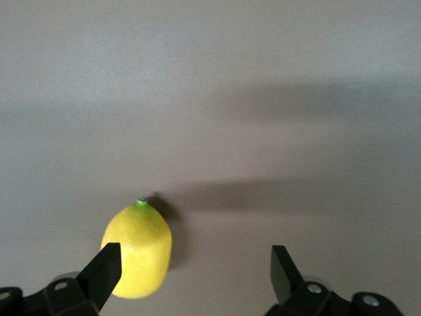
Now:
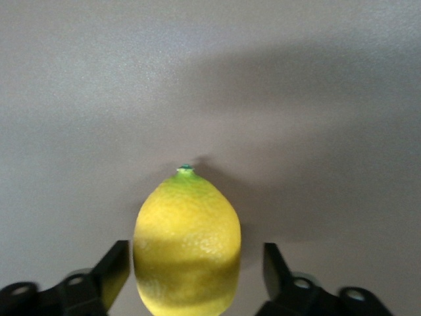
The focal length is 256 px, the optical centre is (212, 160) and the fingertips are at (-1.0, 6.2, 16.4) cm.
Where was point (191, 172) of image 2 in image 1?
[146, 204]
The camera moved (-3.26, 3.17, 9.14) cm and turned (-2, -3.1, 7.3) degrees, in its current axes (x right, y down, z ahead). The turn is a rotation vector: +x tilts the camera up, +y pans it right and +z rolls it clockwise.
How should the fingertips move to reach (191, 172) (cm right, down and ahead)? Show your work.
Match in image 1: (146, 204)
Lens distortion: small
Corrected for the turn = (146, 204) rotated by (2, 3.1, -7.3) degrees = (166, 201)
Parallax in y = 201 - 172 = 29 px
Pixels from centre = 201 - 160 = 41 px
Depth = (focal length × move down - pixels from centre × move ahead) / parallax = (256 × 3.17 - 41 × 9.14) / 29 = (811.52 - 374.74) / 29 = 436.78 / 29 = 15.1 cm
Right of the camera = (x - centre x) × depth / focal length = (191 - 212) × 15.1 / 256 = -1.2 cm
Down from the camera = (y - centre y) × depth / focal length = (172 - 160) × 15.1 / 256 = 0.7 cm
From the fingertips = (right, down, depth) - fingertips = (-1.2, 0.7, 15.1) - (-1.0, 6.2, 16.4) = (-0.2, -5.5, -1.3) cm
Between the fingers? no
